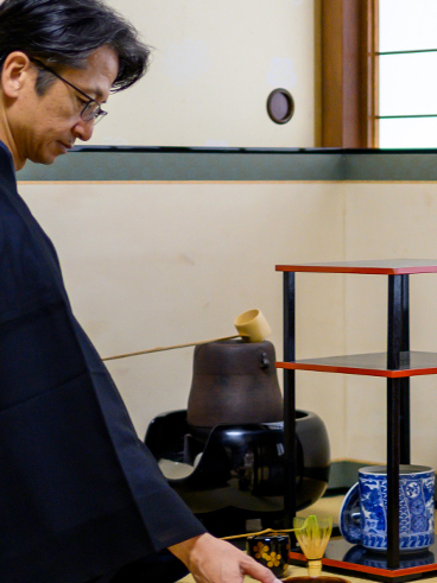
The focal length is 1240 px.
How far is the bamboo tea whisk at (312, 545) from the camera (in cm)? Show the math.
Opposite edges: (312, 514), (312, 576)
Actual size ≈ 12.4 cm
Size in the image = 576 - 514 = 62 px
Distance = focal length * actual size / size in the image = 1240 * 12.4 / 62 = 248.0 cm
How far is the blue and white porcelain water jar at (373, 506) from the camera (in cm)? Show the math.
Opposite edges: (340, 510), (434, 510)
Actual size ≈ 21.5 cm
Size in the image = 434 - 340 = 94 px
Distance = focal length * actual size / size in the image = 1240 * 21.5 / 94 = 283.6 cm
